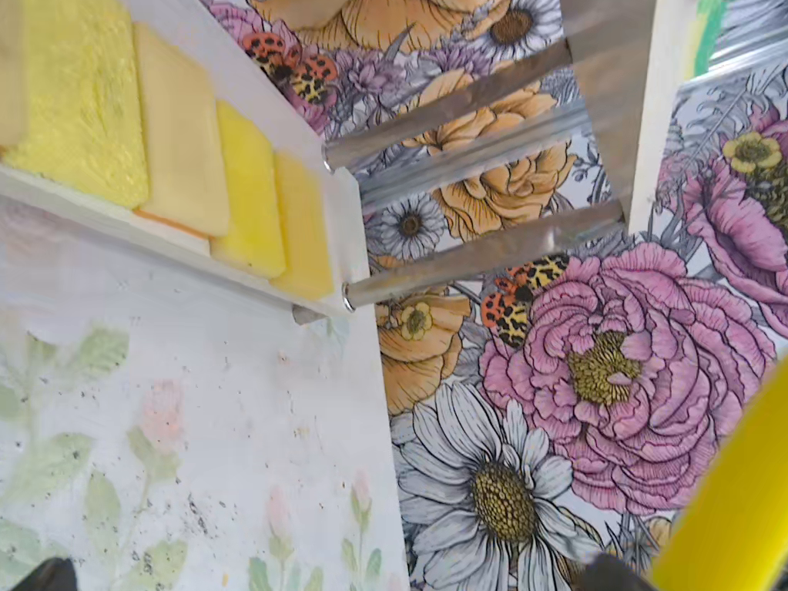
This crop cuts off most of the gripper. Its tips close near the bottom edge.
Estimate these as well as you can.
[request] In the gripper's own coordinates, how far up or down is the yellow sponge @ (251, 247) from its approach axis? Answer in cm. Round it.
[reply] The gripper's vertical error to the yellow sponge @ (251, 247), expressed in its own frame, is 5 centimeters down.
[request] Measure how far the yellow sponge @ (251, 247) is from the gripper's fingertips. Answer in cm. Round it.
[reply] The distance from the fingertips to the yellow sponge @ (251, 247) is 30 centimeters.
